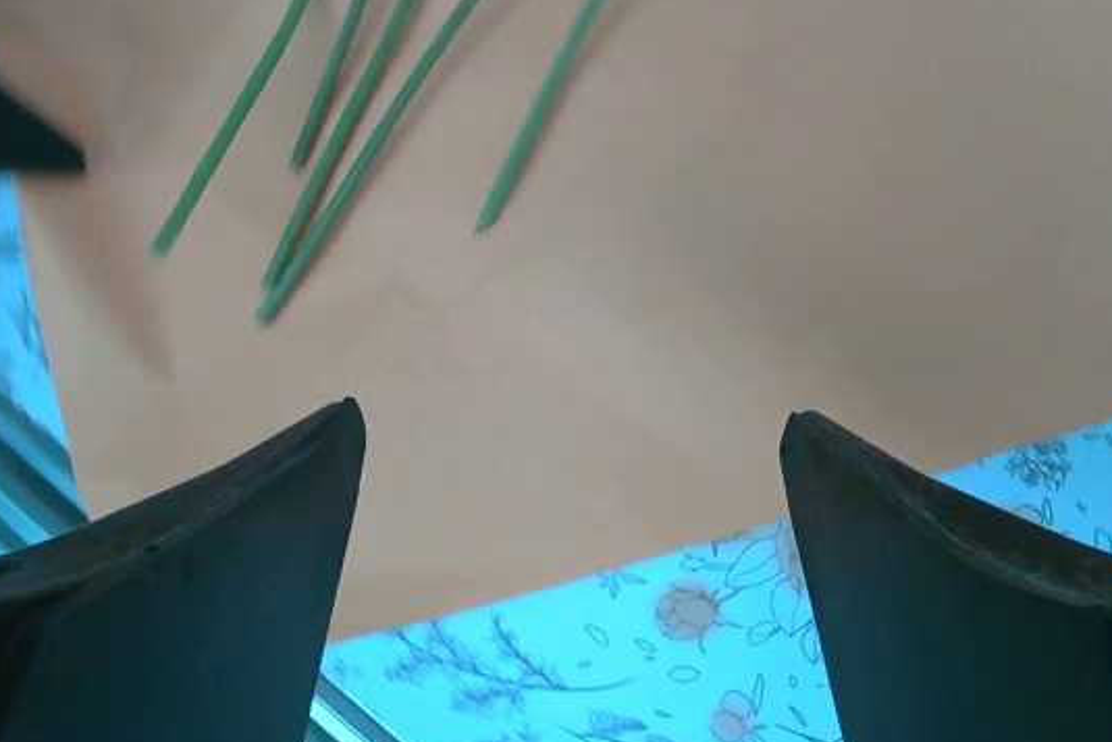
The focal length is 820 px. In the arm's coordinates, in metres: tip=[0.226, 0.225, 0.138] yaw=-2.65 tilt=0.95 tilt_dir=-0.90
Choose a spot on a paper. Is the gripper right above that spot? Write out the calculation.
Paper: at (888, 167)
Going straight down, the gripper lands at: (665, 400)
Error right in the picture ≈ 0.071 m
Error up in the picture ≈ 0.075 m
Picture right, in the arm's axes = (cos(yaw), sin(yaw)) = (cos(-2.65), sin(-2.65)) = (-0.882, -0.472)
Picture up, in the arm's axes = (-sin(yaw), cos(yaw)) = (0.472, -0.882)
Move = error right * picture right + error up * picture up = 0.071 * (-0.882, -0.472) + 0.075 * (0.472, -0.882) = (-0.027, -0.100) m
Target = tip + move = (0.226, 0.225) + (-0.027, -0.100) = (0.199, 0.125) m
Length of the move = sqrt((-0.027)^2 + (-0.100)^2) = 0.104 m
Lined up (within 0.02 m)? 0.104 >= 0.02, so no
